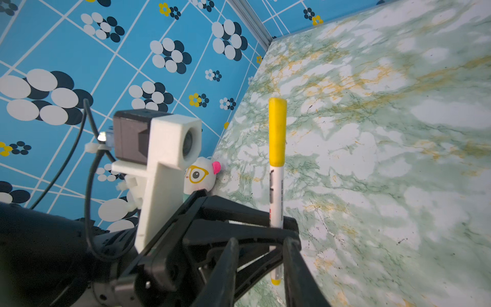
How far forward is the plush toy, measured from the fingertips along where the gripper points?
approximately 349 millimeters
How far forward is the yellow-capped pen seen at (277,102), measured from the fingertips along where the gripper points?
approximately 46 millimeters
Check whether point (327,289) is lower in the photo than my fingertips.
yes
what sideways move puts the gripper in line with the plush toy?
162 millimeters left
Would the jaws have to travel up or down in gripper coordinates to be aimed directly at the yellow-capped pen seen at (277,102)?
up
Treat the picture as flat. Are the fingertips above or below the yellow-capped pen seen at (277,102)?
below
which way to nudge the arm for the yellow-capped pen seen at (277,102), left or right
right
